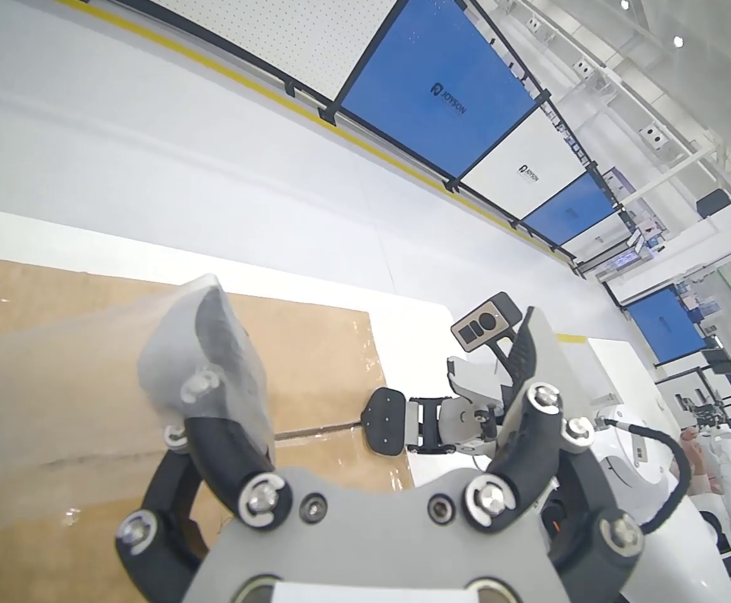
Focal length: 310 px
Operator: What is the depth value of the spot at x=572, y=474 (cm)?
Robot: 7 cm
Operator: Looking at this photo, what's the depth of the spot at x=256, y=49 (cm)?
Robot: 173 cm
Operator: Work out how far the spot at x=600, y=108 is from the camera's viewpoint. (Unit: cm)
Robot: 445 cm
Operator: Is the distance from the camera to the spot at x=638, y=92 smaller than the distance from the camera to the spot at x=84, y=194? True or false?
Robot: false
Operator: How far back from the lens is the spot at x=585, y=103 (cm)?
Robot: 453 cm
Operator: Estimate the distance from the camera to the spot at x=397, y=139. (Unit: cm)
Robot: 259 cm
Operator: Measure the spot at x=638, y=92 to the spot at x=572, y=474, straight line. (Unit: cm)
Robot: 683 cm
